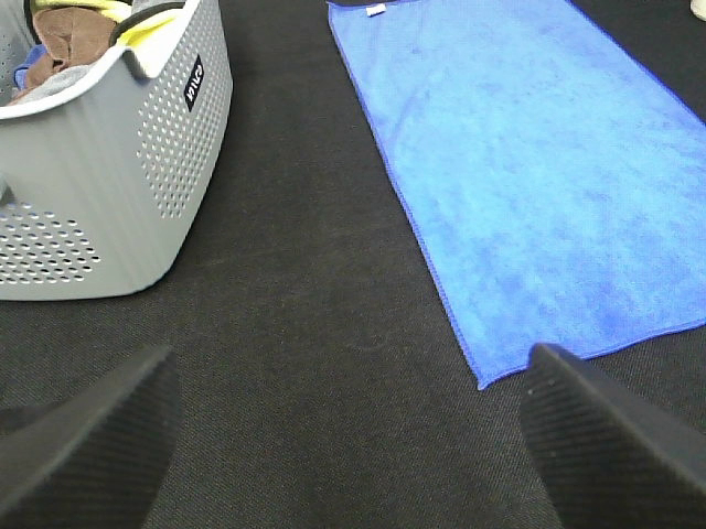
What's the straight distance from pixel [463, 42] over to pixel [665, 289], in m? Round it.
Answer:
0.40 meters
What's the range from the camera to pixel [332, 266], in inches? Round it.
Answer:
18 inches
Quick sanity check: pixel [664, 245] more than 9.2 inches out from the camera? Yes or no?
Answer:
yes
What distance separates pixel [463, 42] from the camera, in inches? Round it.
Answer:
27 inches
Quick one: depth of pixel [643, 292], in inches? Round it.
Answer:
17 inches
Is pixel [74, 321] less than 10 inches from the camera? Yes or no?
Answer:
no
